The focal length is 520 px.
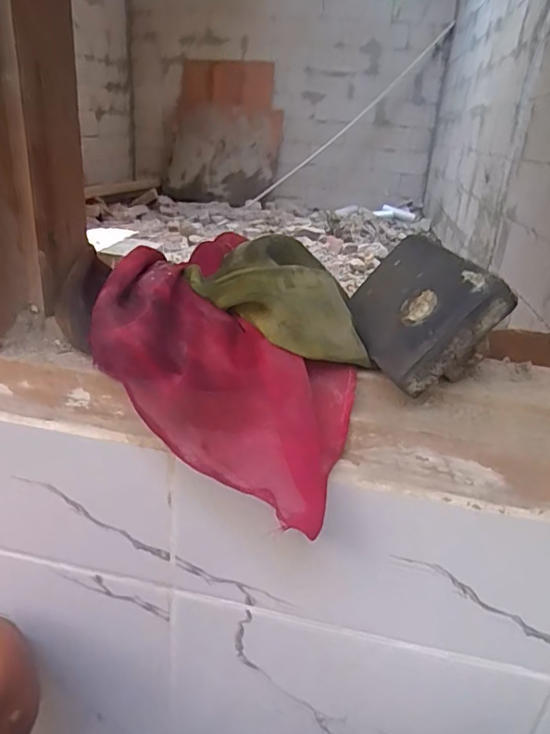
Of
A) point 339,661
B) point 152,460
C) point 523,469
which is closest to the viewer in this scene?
point 523,469

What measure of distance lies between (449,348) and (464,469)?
0.066 metres

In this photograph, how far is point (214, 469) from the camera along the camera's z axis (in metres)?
0.293

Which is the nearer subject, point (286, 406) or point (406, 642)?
point (286, 406)

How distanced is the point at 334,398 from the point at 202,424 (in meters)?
0.076

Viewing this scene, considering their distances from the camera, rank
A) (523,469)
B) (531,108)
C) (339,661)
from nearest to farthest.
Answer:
1. (523,469)
2. (339,661)
3. (531,108)

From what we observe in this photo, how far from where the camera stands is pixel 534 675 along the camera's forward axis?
32.7 cm

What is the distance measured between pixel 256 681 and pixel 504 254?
204.5cm

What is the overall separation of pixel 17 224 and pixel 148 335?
129mm

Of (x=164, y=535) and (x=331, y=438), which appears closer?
(x=331, y=438)

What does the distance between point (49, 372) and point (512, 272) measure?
6.569 feet

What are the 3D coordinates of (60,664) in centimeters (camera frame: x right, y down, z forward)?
(-17.6, 24.4, 43.0)

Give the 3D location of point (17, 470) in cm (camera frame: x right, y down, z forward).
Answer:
(-17.3, 6.9, 35.2)

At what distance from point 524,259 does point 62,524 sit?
1.886 meters

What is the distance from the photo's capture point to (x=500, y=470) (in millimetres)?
279

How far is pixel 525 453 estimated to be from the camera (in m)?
0.274

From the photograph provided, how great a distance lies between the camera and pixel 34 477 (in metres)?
0.352

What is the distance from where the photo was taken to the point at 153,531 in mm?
348

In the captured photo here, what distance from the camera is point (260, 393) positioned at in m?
0.295

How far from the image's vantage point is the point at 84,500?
13.73 inches

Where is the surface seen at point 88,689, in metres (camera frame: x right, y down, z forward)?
(-0.155, 0.267, 0.434)

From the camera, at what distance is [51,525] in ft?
1.207

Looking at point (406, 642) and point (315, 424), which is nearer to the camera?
point (315, 424)
